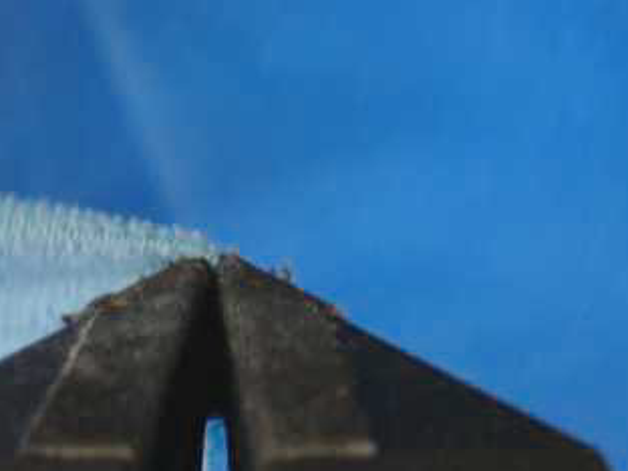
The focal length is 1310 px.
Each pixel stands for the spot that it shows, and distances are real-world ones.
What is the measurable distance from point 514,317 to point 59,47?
13.6cm

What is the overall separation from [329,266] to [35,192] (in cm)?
7.6

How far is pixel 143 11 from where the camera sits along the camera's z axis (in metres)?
0.343

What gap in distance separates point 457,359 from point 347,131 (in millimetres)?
65

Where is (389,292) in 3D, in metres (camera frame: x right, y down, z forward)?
(0.019, 0.015, 0.333)

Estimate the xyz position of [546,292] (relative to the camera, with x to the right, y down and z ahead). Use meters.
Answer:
(0.060, 0.015, 0.340)

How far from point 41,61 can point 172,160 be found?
0.043 m

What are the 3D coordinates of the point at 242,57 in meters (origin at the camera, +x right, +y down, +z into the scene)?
(-0.019, -0.047, 0.344)

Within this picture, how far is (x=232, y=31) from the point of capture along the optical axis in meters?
0.346

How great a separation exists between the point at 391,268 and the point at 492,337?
31mm

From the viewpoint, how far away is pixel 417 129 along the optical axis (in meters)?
0.347

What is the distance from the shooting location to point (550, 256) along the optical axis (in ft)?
1.126

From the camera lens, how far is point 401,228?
338 mm

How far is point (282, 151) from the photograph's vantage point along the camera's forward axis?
0.339 metres

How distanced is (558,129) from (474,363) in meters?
0.069

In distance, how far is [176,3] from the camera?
1.132 feet

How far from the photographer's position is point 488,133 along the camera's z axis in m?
0.350

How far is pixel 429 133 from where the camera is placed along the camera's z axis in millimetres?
347
